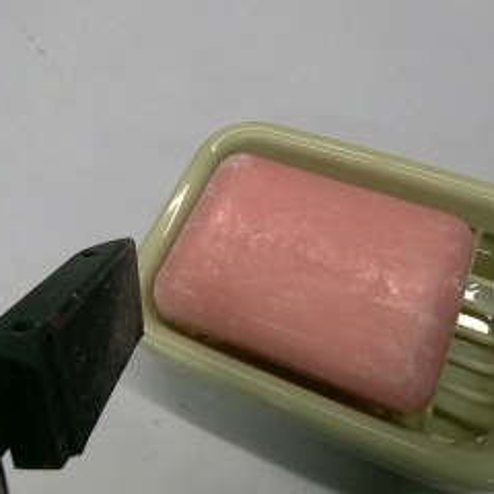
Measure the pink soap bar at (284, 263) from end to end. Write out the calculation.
Actual size ≈ 7.5 cm
Edge pixels: (184, 228), (453, 324)
Apparent size = √((453 - 184)² + (324 - 228)²) = 286 px
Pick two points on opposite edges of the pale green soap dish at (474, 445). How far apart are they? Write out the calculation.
Actual size ≈ 8.5 cm
Edge pixels: (321, 433), (399, 160)
Apparent size = √((399 - 321)² + (433 - 160)²) = 284 px
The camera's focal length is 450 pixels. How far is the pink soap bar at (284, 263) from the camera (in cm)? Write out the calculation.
Depth = focal length · actual size / apparent size = 450 · 7.5 / 286 = 11.8 cm
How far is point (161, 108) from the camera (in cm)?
20.7
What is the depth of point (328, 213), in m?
0.122
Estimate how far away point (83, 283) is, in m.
0.075
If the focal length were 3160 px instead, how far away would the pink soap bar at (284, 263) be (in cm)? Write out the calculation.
Depth = focal length · actual size / apparent size = 3160 · 7.5 / 286 = 82.9 cm
